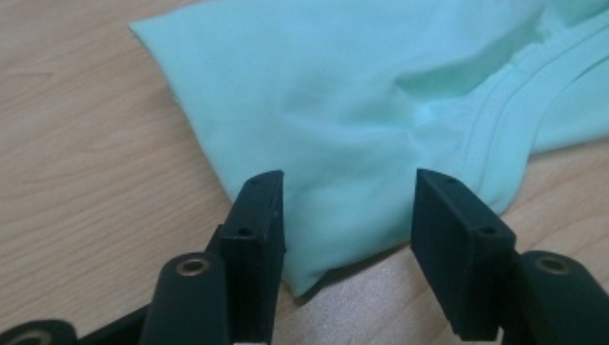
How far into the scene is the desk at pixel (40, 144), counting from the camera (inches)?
Maybe 5.8 in.
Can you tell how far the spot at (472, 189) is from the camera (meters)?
The camera is 0.101 m from the spot at (472, 189).
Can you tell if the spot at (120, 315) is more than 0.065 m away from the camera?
yes
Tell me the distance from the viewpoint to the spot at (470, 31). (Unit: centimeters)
13.2 cm from the camera.
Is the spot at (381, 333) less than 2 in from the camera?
no
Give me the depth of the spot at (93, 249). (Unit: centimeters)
The spot at (93, 249) sits about 12.4 cm away.
